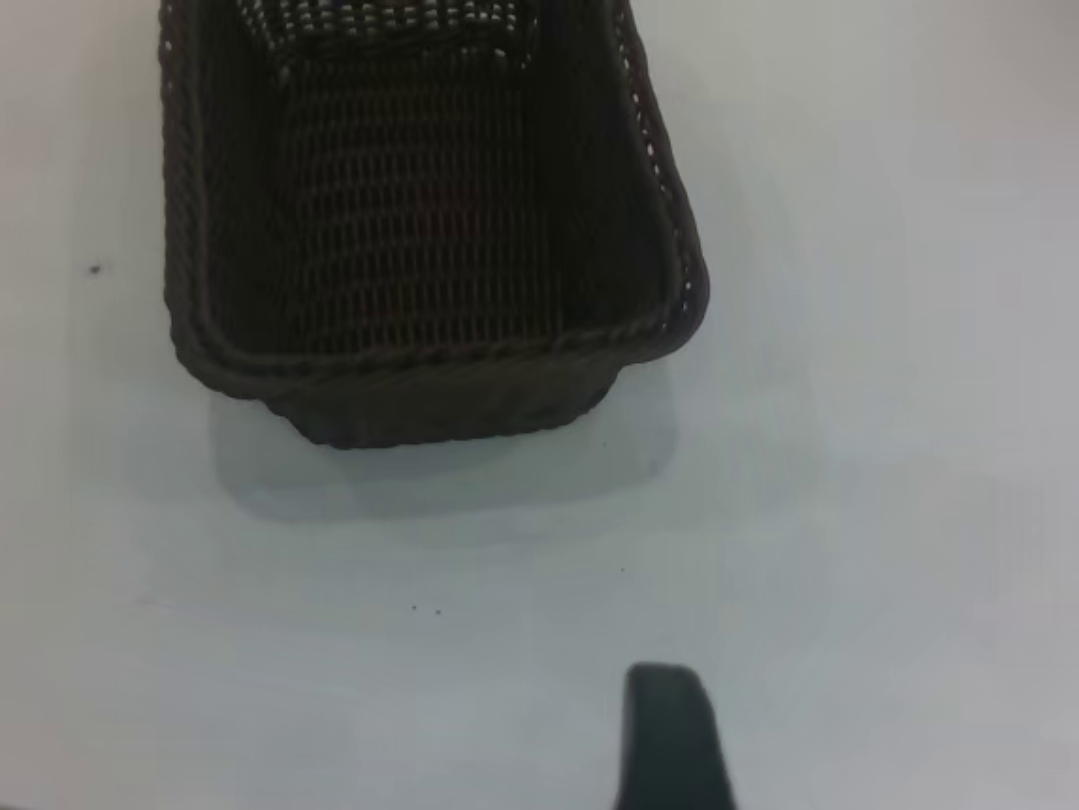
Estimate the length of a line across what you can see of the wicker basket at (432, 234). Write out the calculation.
Physical size ≈ 19.4 cm
Edge pixels: (166, 226), (690, 213)
Apparent size = √((690 − 166)² + (226 − 213)²) = 524 px
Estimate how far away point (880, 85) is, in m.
0.629
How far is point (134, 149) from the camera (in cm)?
57.5
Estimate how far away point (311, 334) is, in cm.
51.7
